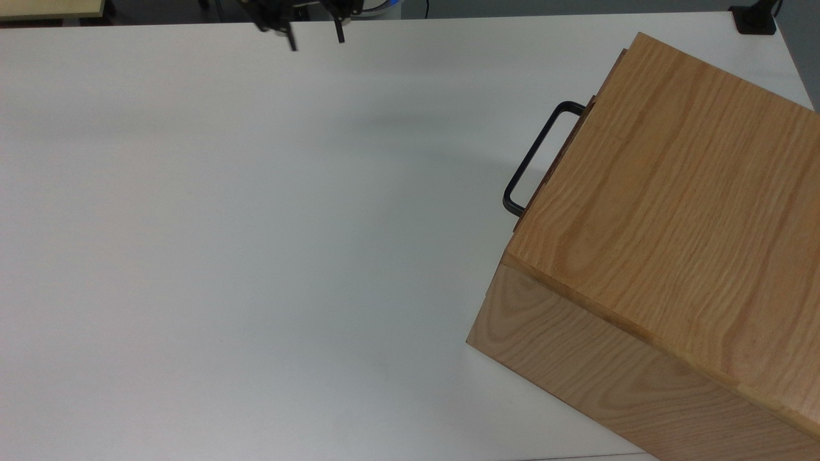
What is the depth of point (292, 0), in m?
0.59
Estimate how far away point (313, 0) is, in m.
0.61
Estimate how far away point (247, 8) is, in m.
0.60
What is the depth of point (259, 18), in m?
0.62
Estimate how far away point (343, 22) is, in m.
0.66
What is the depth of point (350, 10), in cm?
63.6
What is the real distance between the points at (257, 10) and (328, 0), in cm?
7.6
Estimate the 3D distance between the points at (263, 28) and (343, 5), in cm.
9.3
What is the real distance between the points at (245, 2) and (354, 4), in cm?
11.6
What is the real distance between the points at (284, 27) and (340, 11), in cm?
6.6
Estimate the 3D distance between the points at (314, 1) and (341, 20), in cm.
4.2
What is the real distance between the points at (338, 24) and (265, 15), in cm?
8.1
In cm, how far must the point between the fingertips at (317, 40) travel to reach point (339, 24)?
4.2
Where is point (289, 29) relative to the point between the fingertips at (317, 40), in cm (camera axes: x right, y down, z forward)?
-2.6, -0.1, -3.8
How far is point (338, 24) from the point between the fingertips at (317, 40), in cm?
4.6
